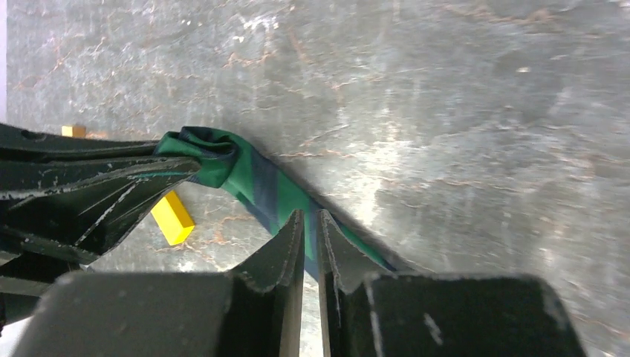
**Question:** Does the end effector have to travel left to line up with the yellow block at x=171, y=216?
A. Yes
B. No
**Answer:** A

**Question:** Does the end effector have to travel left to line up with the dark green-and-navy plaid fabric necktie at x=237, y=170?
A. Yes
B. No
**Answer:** A

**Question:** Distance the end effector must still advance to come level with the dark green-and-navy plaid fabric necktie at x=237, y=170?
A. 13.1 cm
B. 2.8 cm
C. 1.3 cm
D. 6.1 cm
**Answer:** D

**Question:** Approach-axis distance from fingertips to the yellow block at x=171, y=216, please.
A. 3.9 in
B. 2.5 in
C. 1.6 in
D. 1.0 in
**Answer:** B

